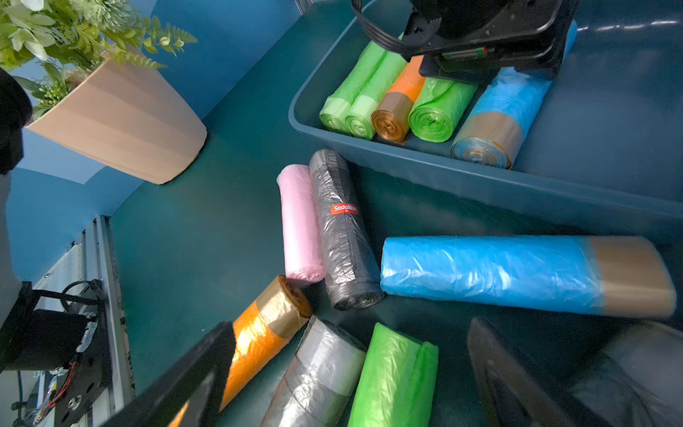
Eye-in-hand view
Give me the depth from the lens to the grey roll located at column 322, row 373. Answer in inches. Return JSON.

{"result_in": 6.4}

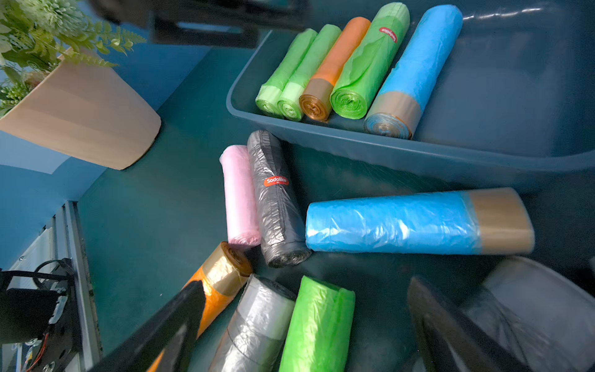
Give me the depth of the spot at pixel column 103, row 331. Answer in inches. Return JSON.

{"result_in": 11.4}

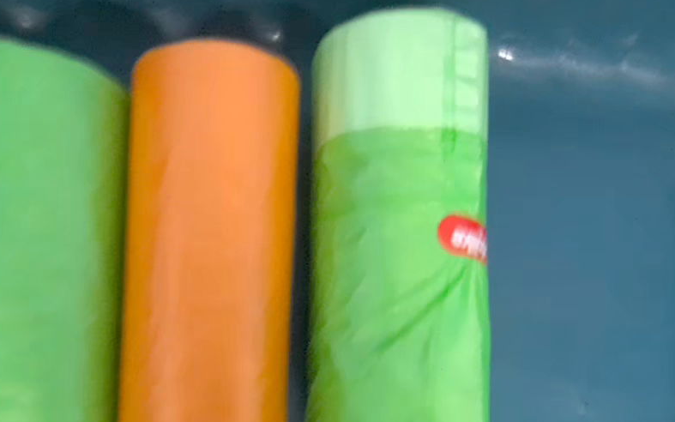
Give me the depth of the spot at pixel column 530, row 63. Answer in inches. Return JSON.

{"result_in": 8.1}

